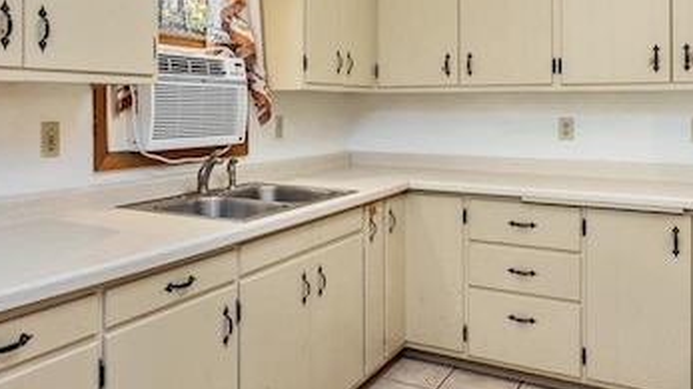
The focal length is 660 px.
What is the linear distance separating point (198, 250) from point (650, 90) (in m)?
2.31

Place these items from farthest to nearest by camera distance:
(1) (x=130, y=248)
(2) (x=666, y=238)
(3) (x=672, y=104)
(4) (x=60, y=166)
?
1. (3) (x=672, y=104)
2. (2) (x=666, y=238)
3. (4) (x=60, y=166)
4. (1) (x=130, y=248)

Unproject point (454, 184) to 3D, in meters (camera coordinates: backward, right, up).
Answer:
(-3.08, 0.49, 0.05)

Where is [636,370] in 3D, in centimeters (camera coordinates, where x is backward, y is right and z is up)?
(-284, 117, -71)

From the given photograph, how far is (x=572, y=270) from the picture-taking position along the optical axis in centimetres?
290

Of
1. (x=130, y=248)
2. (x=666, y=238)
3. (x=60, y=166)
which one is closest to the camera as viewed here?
(x=130, y=248)

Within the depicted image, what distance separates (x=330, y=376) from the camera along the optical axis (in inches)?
101

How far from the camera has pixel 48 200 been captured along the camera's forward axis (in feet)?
6.63

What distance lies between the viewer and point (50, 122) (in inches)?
80.5

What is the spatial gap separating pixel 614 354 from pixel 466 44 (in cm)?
157

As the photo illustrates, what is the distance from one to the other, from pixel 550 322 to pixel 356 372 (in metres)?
0.88

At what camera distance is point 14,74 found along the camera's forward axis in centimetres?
160

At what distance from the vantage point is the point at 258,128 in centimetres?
310

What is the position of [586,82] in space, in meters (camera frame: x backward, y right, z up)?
(-3.12, 1.11, 0.53)

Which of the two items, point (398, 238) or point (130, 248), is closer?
point (130, 248)

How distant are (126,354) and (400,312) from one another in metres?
1.83

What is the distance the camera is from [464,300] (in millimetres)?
3126

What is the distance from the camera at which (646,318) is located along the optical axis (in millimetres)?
2809

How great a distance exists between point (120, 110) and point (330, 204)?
2.75 feet

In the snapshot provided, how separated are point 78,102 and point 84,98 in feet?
0.09

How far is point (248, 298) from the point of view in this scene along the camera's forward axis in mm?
2028

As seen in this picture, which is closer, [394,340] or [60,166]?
[60,166]

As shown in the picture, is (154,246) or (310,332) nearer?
(154,246)
